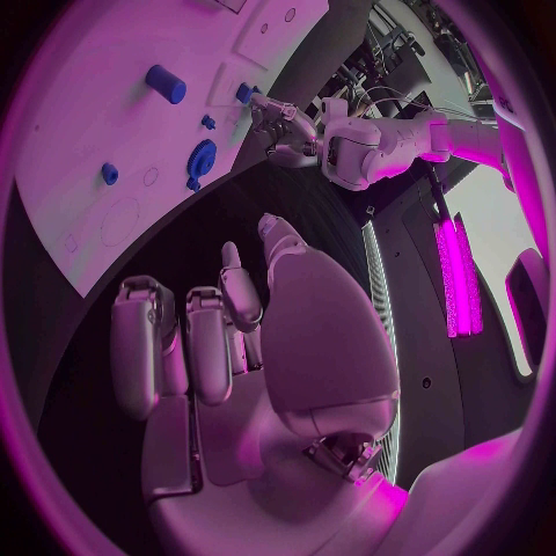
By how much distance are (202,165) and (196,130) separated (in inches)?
2.16

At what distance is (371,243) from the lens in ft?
8.843

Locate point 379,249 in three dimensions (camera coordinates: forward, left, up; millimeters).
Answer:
(2434, -1912, 409)

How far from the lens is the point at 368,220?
115.37 inches

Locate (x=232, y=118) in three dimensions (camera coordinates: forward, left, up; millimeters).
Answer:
(221, 75, 230)

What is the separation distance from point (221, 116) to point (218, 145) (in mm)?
62

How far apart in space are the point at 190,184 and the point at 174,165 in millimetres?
65

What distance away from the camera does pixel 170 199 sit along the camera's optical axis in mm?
228

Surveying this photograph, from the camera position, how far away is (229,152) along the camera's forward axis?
1.025 ft

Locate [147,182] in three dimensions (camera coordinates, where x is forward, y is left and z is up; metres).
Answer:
(0.151, 0.166, 0.100)

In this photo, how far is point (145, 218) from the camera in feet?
0.619

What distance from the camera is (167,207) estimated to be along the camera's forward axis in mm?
232

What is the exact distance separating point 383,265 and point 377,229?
2.561 ft

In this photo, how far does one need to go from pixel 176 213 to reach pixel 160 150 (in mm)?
186

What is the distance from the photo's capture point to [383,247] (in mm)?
2354

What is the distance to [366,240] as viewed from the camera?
9.335ft

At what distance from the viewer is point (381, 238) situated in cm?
247.1
